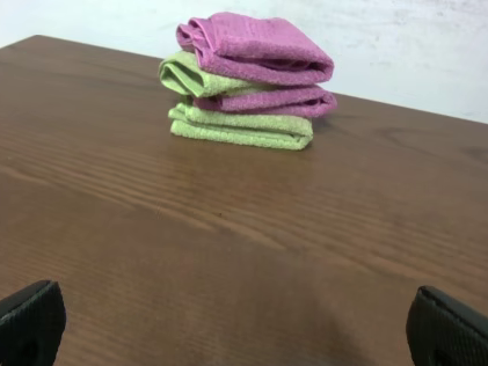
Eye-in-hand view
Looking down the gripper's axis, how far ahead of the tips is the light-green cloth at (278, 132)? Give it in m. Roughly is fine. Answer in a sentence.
Moving straight along its axis, the tool tip reaches the level of the light-green cloth at (278, 132) after 0.33m.
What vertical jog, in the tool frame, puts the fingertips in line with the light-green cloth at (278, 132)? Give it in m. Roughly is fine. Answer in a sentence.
The up/down offset of the light-green cloth at (278, 132) from the tool axis, in the tool frame, is 0.08m down.
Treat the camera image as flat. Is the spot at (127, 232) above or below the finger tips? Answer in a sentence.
In the camera image, the spot at (127, 232) is above the finger tips.
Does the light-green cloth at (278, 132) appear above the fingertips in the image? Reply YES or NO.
YES.
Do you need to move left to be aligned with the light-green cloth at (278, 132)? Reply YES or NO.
NO
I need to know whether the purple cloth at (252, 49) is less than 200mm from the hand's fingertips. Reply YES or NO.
NO
